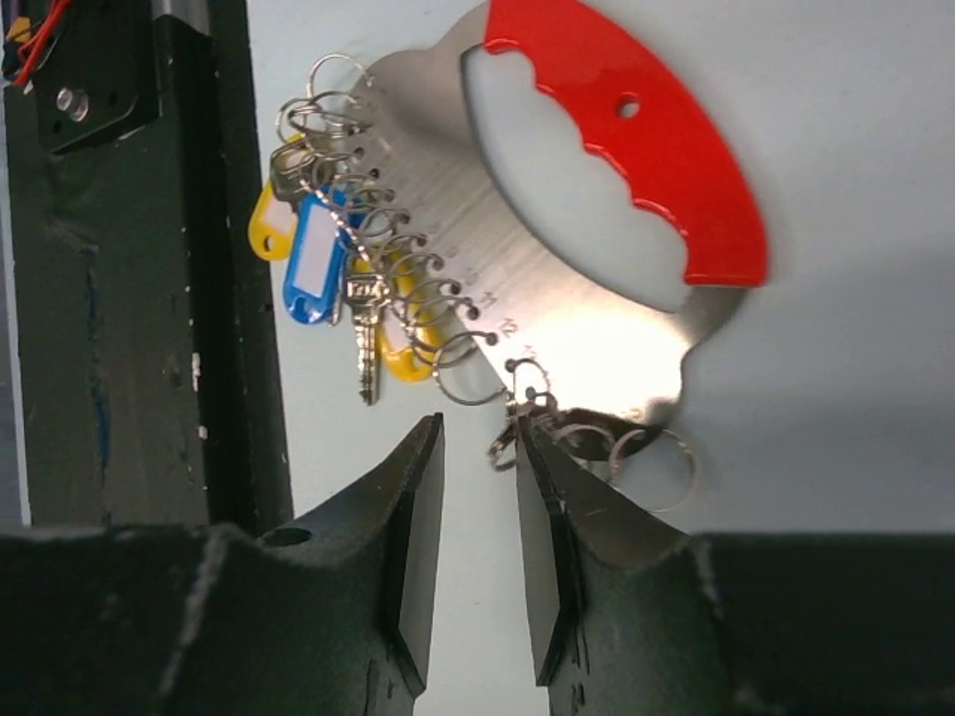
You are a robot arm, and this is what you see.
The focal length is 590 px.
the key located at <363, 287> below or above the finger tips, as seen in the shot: above
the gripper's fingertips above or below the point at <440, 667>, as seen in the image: above
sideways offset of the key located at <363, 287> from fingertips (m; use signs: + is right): -0.040
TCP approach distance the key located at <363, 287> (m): 0.062
